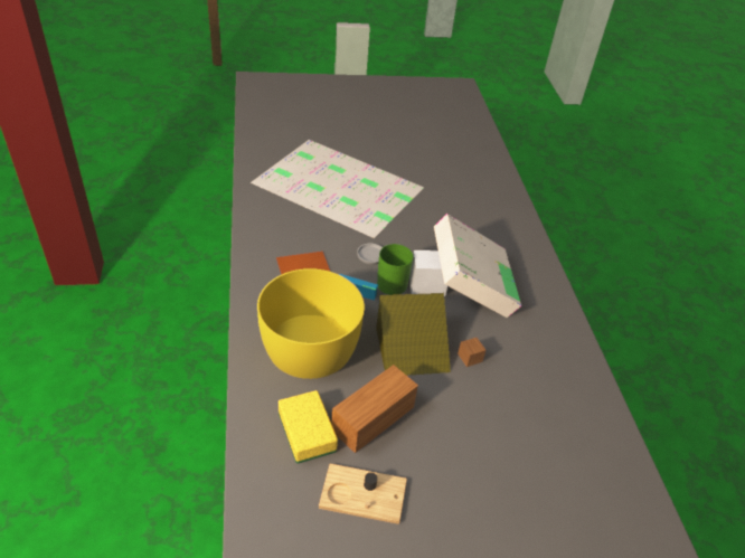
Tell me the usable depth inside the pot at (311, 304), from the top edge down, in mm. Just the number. 94
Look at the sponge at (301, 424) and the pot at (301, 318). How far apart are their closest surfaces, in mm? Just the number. 38
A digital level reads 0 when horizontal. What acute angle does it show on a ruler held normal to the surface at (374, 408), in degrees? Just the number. 89
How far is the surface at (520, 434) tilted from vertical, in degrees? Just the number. 90
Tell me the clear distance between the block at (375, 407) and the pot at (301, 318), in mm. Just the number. 66
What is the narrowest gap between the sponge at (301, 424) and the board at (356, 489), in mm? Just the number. 18
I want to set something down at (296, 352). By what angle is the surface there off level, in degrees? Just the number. 88
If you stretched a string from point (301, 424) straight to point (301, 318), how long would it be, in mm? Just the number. 238
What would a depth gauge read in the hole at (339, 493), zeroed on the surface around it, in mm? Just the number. 7
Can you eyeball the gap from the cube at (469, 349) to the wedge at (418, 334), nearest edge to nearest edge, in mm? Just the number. 21
